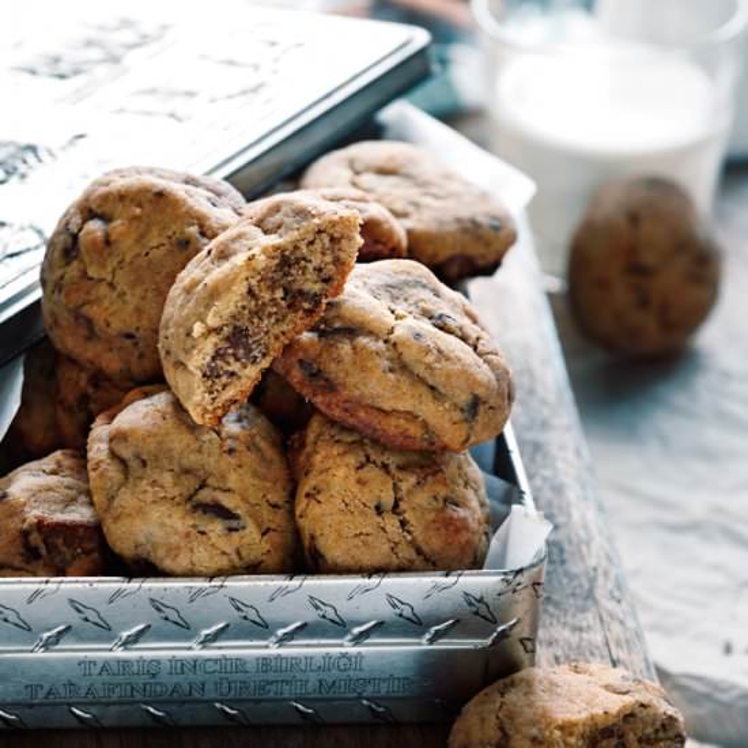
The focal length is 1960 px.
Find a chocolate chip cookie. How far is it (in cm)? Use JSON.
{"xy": [401, 361], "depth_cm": 46.1}
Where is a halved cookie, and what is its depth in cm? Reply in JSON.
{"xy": [252, 298], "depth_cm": 45.8}
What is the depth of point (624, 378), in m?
0.758
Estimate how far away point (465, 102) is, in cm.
88.3
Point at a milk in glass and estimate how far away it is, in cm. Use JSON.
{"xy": [604, 128], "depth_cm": 76.6}
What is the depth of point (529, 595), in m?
0.454
